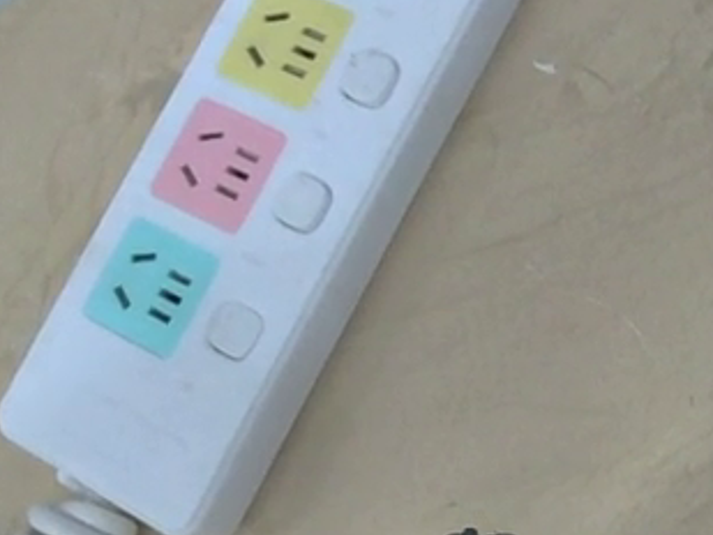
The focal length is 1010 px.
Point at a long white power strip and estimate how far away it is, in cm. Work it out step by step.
Position in the image: (243, 236)
Opposite edges: (125, 182), (354, 305)
Size in the image = sqrt((354 - 125)^2 + (305 - 182)^2) = 260 px
Physical size: about 8.1 cm
Depth = focal length * physical size / size in the image = 1010 * 8.1 / 260 = 31.5 cm
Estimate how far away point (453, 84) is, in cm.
30.2
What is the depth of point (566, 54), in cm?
31.6
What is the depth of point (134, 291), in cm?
29.8
